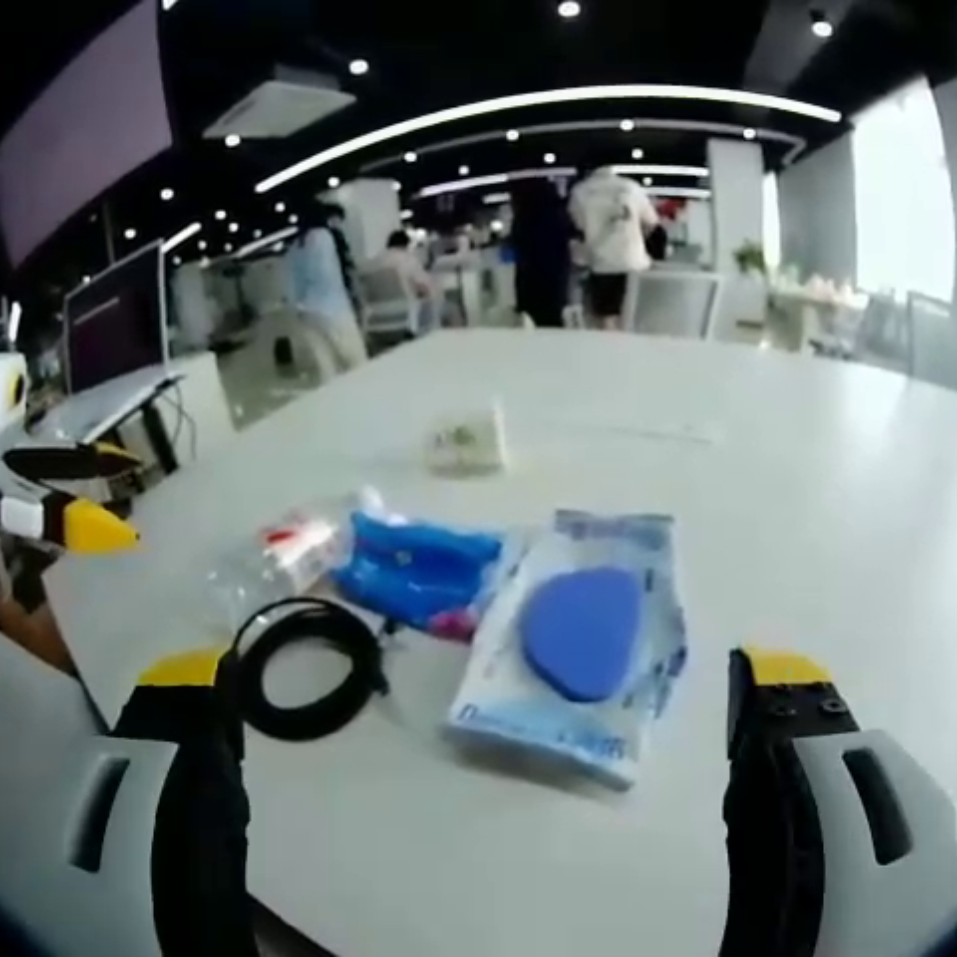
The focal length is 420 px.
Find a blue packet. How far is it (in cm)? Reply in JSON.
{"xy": [417, 565], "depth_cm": 31.0}
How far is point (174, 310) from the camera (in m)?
3.921
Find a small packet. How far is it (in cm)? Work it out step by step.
Location: (465, 439)
Edge pixels: (427, 441), (505, 441)
Size in pixels = 505 − 427 = 78 px
Real size ≈ 8.2 cm
Distance = focal length × real size / size in pixels = 420 × 8.2 / 78 = 44.2 cm
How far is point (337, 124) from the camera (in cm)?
300.0
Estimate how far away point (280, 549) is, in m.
0.286
